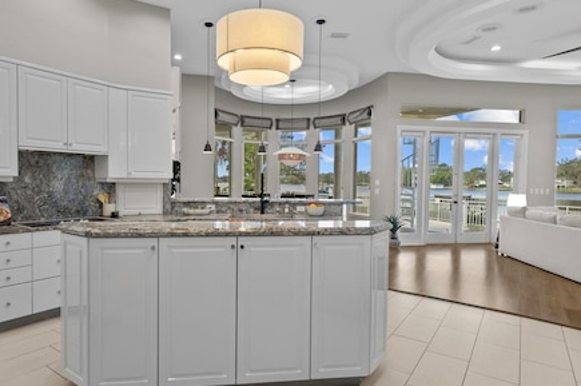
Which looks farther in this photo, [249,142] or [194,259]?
[249,142]

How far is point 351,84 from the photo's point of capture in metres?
8.51

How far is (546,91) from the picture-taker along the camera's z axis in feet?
27.1

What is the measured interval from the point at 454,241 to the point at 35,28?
8.11 metres

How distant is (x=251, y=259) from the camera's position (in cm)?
212

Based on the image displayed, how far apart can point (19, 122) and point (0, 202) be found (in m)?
0.78

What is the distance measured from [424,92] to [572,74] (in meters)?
2.87

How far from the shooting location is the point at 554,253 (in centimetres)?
559

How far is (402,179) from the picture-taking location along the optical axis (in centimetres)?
791

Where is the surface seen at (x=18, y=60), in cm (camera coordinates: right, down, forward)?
(-256, -124, 316)

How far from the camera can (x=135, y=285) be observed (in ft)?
6.47

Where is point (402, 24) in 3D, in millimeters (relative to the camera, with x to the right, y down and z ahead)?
(1555, -2391, 5375)

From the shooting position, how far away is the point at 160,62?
4.51m

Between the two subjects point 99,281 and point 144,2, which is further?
point 144,2

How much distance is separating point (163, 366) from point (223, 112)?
7.46 m

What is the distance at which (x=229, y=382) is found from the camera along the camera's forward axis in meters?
2.12

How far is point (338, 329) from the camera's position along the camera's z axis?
7.42ft

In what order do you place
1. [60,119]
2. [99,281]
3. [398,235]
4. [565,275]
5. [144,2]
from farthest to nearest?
[398,235] → [565,275] → [144,2] → [60,119] → [99,281]

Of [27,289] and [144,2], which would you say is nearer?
[27,289]

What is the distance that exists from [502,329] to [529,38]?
5039mm

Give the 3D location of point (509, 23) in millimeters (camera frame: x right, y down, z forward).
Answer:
(3171, -2494, 5734)

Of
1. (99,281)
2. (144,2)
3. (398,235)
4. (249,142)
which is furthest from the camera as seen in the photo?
(249,142)

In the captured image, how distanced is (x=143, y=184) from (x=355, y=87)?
240 inches
